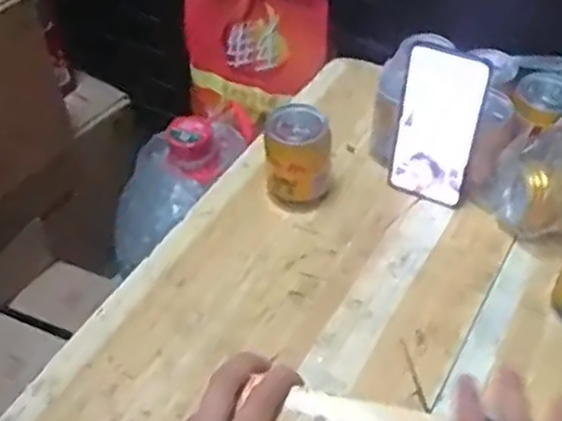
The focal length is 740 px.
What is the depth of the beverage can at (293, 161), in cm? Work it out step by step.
Opposite edges: (293, 101), (303, 210)
Real span across the view ≈ 10.8 cm
Apparent span = √((303 − 293)² + (210 − 101)²) = 109 px
Distance = focal length × real span / apparent span = 740 × 10.8 / 109 = 73.3 cm
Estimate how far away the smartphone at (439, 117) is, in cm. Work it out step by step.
Opposite edges: (454, 51), (417, 199)
Real span across the view ≈ 14.6 cm
Apparent span = √((454 − 417)² + (199 − 51)²) = 153 px
Distance = focal length × real span / apparent span = 740 × 14.6 / 153 = 70.6 cm
